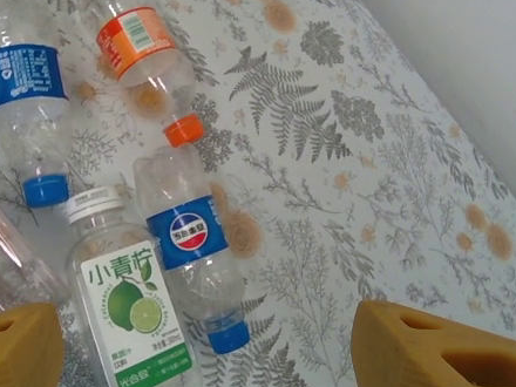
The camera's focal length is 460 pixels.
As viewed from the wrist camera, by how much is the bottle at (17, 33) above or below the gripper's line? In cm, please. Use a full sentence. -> The gripper's vertical error to the bottle at (17, 33), expressed in its own frame, is 0.5 centimetres up.
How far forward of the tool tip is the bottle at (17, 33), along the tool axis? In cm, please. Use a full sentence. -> Measured along the approach axis, the fingertips are short of the bottle at (17, 33) by 26.7 centimetres.
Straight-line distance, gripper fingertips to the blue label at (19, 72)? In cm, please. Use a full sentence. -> The blue label at (19, 72) lies roughly 27.8 centimetres from the fingertips.
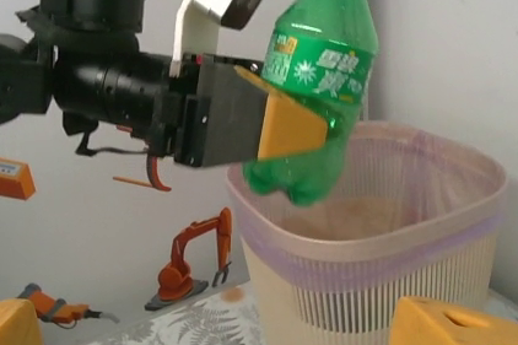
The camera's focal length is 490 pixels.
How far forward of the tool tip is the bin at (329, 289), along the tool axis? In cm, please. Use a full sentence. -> Measured along the approach axis, the fingertips are short of the bin at (329, 289) by 25.6 centimetres.
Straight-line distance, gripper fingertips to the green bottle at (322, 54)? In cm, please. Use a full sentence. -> The green bottle at (322, 54) lies roughly 22.2 centimetres from the fingertips.
